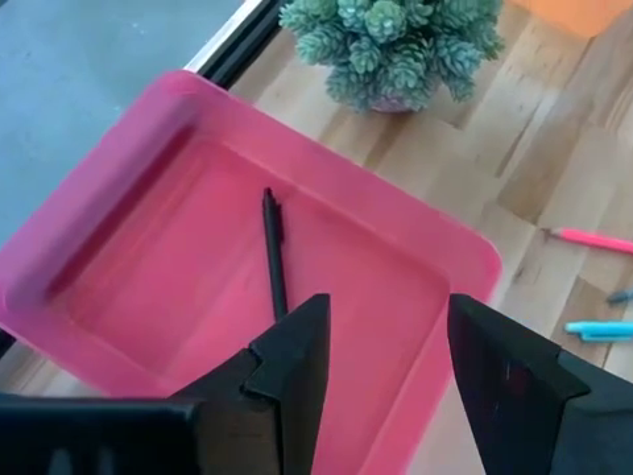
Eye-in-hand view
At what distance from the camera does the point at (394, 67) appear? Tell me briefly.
From the lens, the point at (394, 67) is about 0.259 m away.

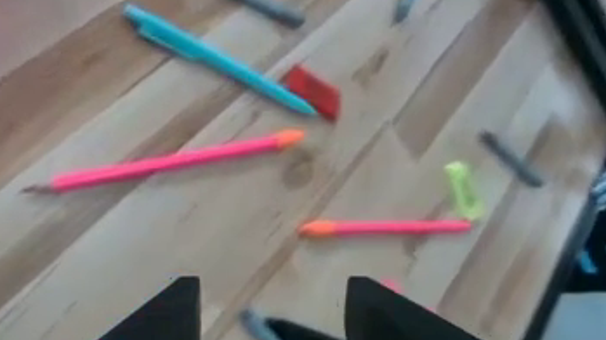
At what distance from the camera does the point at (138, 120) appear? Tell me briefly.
From the lens, the point at (138, 120) is about 0.318 m away.

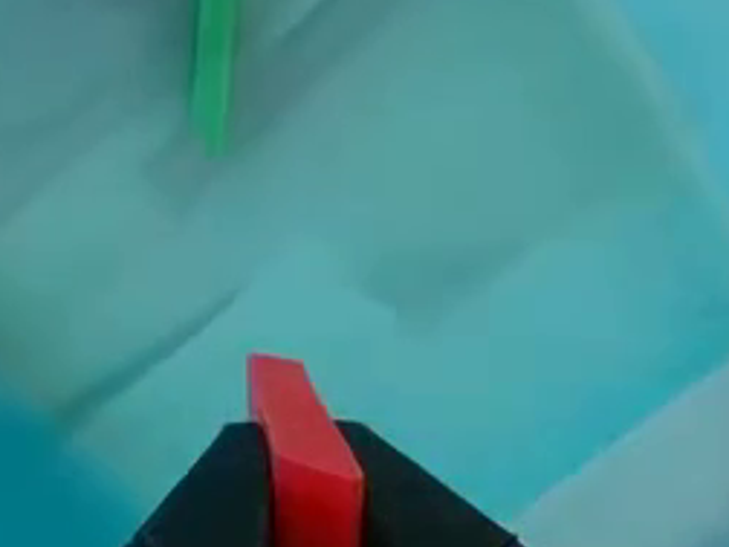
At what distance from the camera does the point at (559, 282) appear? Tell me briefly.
From the lens, the point at (559, 282) is about 0.268 m away.

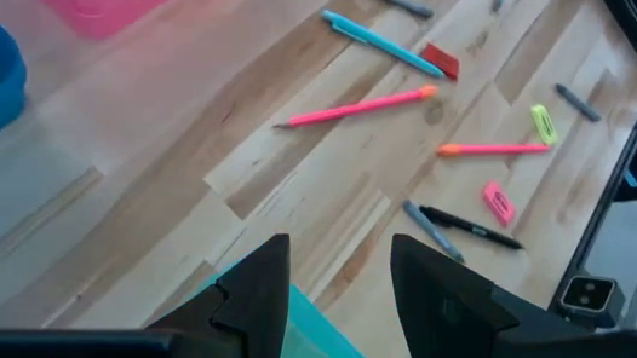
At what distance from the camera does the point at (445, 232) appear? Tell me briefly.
From the lens, the point at (445, 232) is about 0.390 m away.

